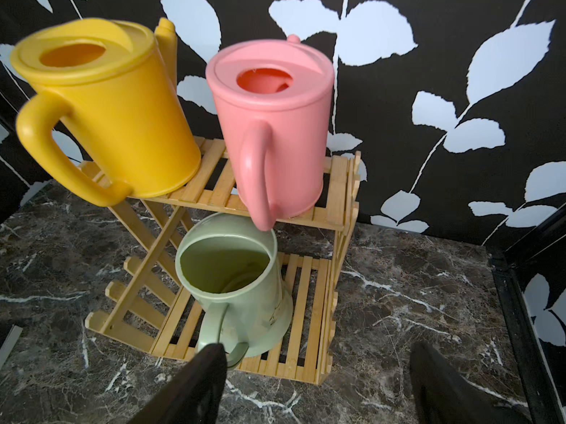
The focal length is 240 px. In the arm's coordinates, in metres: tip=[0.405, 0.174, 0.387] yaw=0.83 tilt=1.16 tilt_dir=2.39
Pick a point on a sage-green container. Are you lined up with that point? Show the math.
Sage-green container: pixel (246, 319)
Going straight down, the gripper lands at: (307, 411)
Offset right in the picture ≈ -0.079 m
Offset up in the picture ≈ 0.076 m
Picture right, in the arm's axes = (cos(yaw), sin(yaw)) = (cos(0.83), sin(0.83)) = (0.675, 0.738)
Picture up, in the arm's axes = (-sin(yaw), cos(yaw)) = (-0.738, 0.675)
Move = offset right * picture right + offset up * picture up = -0.079 * (0.675, 0.738) + 0.076 * (-0.738, 0.675) = (-0.109, -0.007) m
New position = tip + move = (0.405, 0.174) + (-0.109, -0.007) = (0.296, 0.167) m
Distance to move = sqrt((-0.109)^2 + (-0.007)^2) = 0.109 m
Lined up (within 0.02 m)? 0.109 >= 0.02, so no
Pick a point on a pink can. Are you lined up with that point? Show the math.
Pink can: pixel (271, 79)
Going straight down, the gripper lands at: (307, 411)
Offset right in the picture ≈ -0.037 m
Offset up in the picture ≈ 0.174 m
Picture right, in the arm's axes = (cos(yaw), sin(yaw)) = (cos(0.83), sin(0.83)) = (0.675, 0.738)
Picture up, in the arm's axes = (-sin(yaw), cos(yaw)) = (-0.738, 0.675)
Move = offset right * picture right + offset up * picture up = -0.037 * (0.675, 0.738) + 0.174 * (-0.738, 0.675) = (-0.153, 0.090) m
New position = tip + move = (0.405, 0.174) + (-0.153, 0.090) = (0.252, 0.264) m
Distance to move = sqrt((-0.153)^2 + 0.090^2) = 0.178 m
Lined up (within 0.02 m)? 0.178 >= 0.02, so no
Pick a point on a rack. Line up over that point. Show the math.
Rack: pixel (155, 316)
Going straight down, the gripper lands at: (307, 411)
Offset right in the picture ≈ -0.260 m
Offset up in the picture ≈ 0.112 m
Picture right, in the arm's axes = (cos(yaw), sin(yaw)) = (cos(0.83), sin(0.83)) = (0.675, 0.738)
Picture up, in the arm's axes = (-sin(yaw), cos(yaw)) = (-0.738, 0.675)
Move = offset right * picture right + offset up * picture up = -0.260 * (0.675, 0.738) + 0.112 * (-0.738, 0.675) = (-0.258, -0.116) m
New position = tip + move = (0.405, 0.174) + (-0.258, -0.116) = (0.147, 0.058) m
Distance to move = sqrt((-0.258)^2 + (-0.116)^2) = 0.283 m
Lined up to begin with (within 0.02 m)? 0.283 >= 0.02, so no
